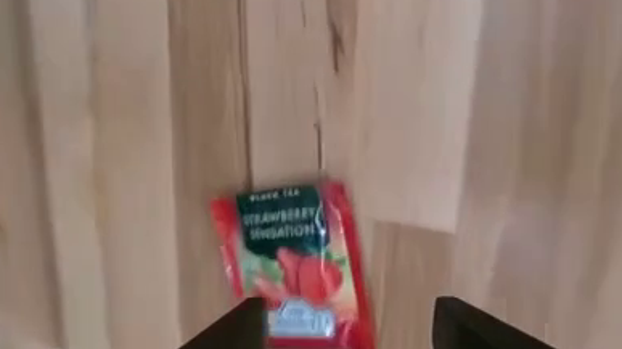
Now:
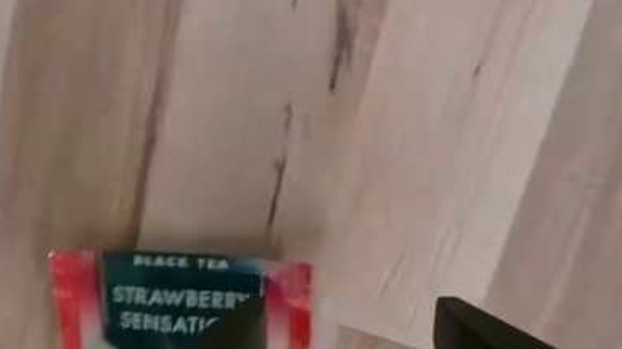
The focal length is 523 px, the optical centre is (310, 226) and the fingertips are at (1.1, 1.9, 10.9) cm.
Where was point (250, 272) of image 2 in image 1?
[313, 194]
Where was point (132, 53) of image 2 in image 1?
[228, 77]
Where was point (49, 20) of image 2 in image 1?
[185, 72]
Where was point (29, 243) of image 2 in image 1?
[199, 196]
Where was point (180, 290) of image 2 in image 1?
[277, 211]
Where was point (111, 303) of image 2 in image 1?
[244, 226]
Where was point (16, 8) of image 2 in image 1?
[170, 70]
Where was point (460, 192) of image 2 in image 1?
[426, 121]
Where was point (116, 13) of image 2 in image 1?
[216, 58]
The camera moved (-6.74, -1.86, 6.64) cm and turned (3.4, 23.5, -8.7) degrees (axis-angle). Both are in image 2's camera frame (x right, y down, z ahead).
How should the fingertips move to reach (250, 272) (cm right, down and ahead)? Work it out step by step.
Same point in image 1: (313, 194)
Lens distortion: small
With the camera's turn undone = (313, 194) rotated by (-3.4, -23.5, 8.7) degrees = (90, 207)
Disparity in x = 90 − 250 = -160 px
Pixels from centre = 90 − 310 = -220 px
Depth = (focal length × move right − pixels from centre × move ahead) ÷ disparity = (523 × (-6.74) − (-220) × 6.64) ÷ (-160) = (-3525.02 − (-1460.8)) ÷ (-160) = -2064.22 ÷ (-160) = 12.9 cm
Right of the camera = (x − centre x) × depth ÷ focal length = (250 − 310) × 12.9 ÷ 523 = -1.5 cm
Down from the camera = (y − centre y) × depth ÷ focal length = (272 − 226) × 12.9 ÷ 523 = 1.1 cm
Offset = (right, down, depth) − fingertips = (-1.5, 1.1, 12.9) − (1.1, 1.9, 10.9) = (-2.6, -0.8, 2.0) cm
If I closed now, would that point be between the fingertips? no
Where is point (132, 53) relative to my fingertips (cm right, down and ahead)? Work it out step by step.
Same point in image 1: (228, 77)
Lens distortion: small
With the camera's turn undone = (228, 77) rotated by (-3.4, -23.5, 8.7) degrees = (10, 60)
Disparity in x = 10 − 132 = -122 px
Pixels from centre = 10 − 310 = -300 px
Depth = (focal length × move right − pixels from centre × move ahead) ÷ disparity = (523 × (-6.74) − (-300) × 6.64) ÷ (-122) = (-3525.02 − (-1992)) ÷ (-122) = -1533.02 ÷ (-122) = 12.6 cm
Right of the camera = (x − centre x) × depth ÷ focal length = (132 − 310) × 12.6 ÷ 523 = -4.3 cm
Down from the camera = (y − centre y) × depth ÷ focal length = (53 − 226) × 12.6 ÷ 523 = -4.2 cm
Offset = (right, down, depth) − fingertips = (-4.3, -4.2, 12.6) − (1.1, 1.9, 10.9) = (-5.4, -6.1, 1.7) cm
If I closed now, would that point be between the fingertips? no
